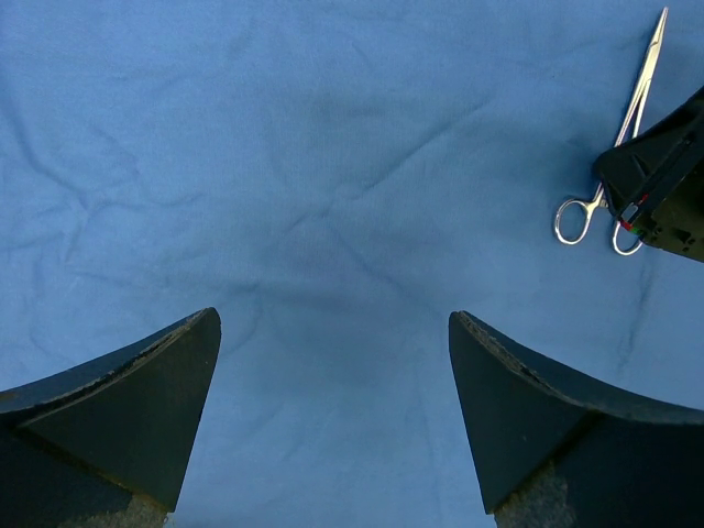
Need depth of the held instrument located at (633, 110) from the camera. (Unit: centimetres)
~28.7 centimetres
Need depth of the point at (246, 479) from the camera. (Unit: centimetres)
~30.2 centimetres
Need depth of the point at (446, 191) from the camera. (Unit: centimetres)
~28.2 centimetres
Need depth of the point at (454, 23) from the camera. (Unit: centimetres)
~26.3 centimetres
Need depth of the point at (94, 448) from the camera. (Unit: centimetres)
~7.7 centimetres
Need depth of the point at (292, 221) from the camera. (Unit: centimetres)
~27.3 centimetres
